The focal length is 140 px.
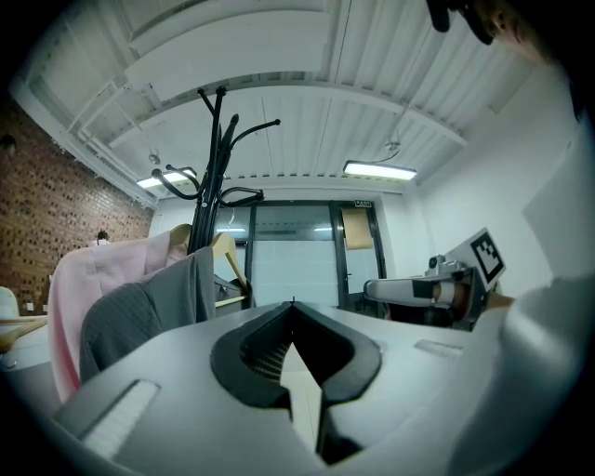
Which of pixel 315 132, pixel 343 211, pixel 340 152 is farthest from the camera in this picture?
pixel 343 211

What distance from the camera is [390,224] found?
7.689 ft

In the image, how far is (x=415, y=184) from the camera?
2.250 m

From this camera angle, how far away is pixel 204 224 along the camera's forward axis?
277 millimetres

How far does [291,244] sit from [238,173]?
62.91 inches

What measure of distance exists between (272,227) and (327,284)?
1474mm

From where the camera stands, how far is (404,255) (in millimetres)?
2177

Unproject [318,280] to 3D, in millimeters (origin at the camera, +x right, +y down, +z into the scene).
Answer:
(451, 784, 2414)

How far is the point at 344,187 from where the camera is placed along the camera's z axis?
2.410m

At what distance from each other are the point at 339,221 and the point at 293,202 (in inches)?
39.78

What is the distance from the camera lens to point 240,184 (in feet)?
7.792

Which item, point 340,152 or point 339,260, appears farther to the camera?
point 339,260

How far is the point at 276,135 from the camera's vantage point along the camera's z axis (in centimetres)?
158.9

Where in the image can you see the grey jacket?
(140, 317)

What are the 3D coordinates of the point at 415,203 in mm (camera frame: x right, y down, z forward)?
(2399, -655, 2214)

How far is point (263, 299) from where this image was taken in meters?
2.310

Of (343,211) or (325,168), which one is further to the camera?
(343,211)

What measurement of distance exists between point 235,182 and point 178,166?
1079mm
